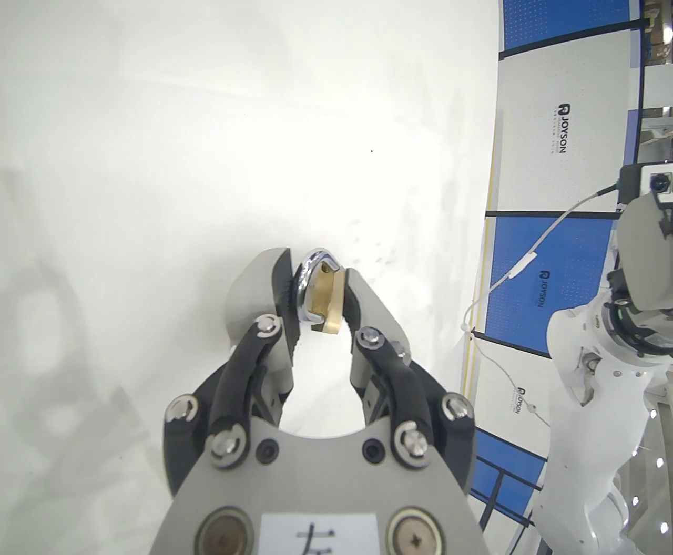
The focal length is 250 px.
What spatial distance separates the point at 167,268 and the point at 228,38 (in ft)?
0.338

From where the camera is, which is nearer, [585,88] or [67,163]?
[67,163]

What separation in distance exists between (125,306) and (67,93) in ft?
0.248

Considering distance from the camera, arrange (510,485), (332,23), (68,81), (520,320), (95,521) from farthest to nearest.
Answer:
(510,485) > (520,320) > (332,23) > (95,521) > (68,81)

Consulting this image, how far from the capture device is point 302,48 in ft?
0.417

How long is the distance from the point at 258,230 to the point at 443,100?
248 mm

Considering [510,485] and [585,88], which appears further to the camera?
[510,485]

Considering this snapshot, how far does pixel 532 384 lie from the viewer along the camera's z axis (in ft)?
9.070

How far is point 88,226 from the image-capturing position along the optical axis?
3.31 inches

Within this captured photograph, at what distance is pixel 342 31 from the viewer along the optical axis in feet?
0.468

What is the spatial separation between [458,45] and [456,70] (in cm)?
2.7

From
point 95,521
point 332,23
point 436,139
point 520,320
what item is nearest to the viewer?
point 95,521

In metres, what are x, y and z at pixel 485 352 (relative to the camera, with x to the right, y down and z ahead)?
(1.995, 0.943, 3.102)

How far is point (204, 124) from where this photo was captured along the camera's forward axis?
10.4 centimetres

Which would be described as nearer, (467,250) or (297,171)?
(297,171)

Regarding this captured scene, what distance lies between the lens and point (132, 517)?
115 millimetres

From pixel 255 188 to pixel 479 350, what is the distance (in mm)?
3669

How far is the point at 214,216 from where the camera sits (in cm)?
11.5

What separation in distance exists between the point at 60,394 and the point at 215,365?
0.200 feet

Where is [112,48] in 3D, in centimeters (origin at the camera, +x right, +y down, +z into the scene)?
(-7.4, -7.9, 7.7)

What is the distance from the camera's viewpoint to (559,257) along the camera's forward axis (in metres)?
2.227

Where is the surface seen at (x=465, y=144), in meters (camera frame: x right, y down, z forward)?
(0.177, -0.170, 0.313)

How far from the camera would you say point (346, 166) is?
167mm
